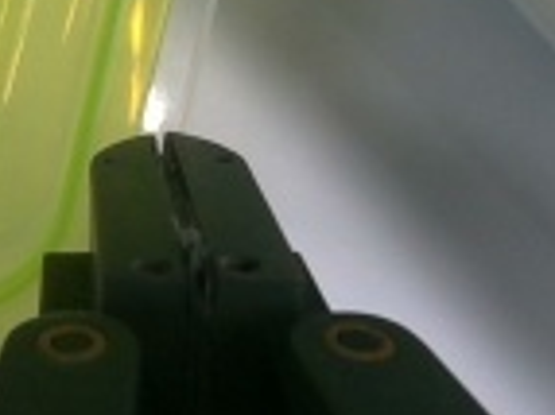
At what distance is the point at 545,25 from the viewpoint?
162 millimetres

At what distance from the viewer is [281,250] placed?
0.281 feet

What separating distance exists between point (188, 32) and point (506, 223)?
0.220ft

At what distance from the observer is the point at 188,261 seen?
0.08m

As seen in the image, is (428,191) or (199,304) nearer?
(199,304)

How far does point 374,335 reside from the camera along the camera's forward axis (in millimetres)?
78

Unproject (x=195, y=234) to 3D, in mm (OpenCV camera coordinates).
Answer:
(-9, 3, 88)

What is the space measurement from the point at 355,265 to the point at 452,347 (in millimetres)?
22

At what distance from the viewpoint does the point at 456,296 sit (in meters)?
0.16

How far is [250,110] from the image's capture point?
0.16 metres

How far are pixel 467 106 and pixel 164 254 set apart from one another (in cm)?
9.6

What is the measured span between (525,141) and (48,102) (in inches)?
3.44

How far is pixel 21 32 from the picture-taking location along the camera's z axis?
5.89 inches

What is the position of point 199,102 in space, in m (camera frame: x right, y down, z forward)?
(-0.015, -0.020, 0.159)

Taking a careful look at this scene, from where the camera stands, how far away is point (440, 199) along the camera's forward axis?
164 millimetres

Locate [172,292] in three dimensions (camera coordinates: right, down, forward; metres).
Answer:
(-0.010, 0.008, 0.079)

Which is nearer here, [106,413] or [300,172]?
[106,413]

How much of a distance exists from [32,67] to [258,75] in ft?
0.14

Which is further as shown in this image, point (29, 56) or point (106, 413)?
point (29, 56)

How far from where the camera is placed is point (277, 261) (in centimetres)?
8.3
